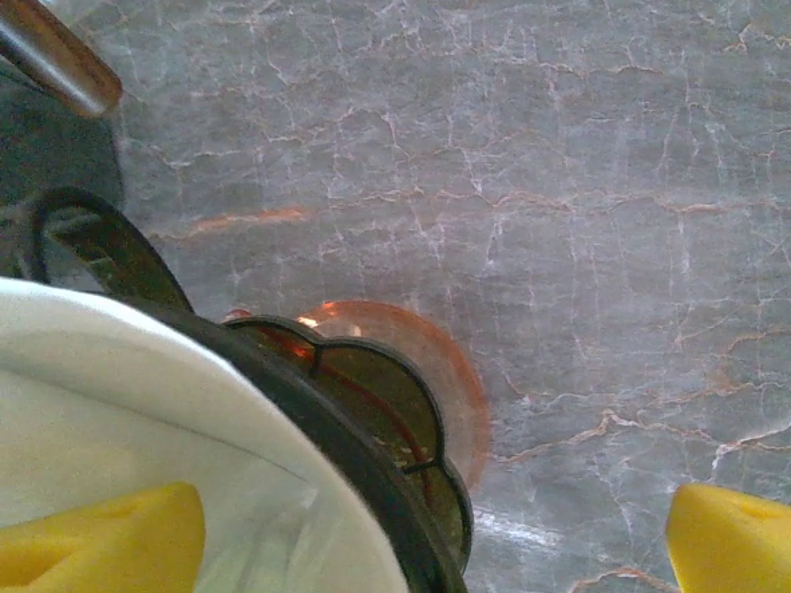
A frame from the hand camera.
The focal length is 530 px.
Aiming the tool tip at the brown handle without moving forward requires 13 cm to the left and 8 cm up.
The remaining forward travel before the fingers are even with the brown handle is 13 cm.
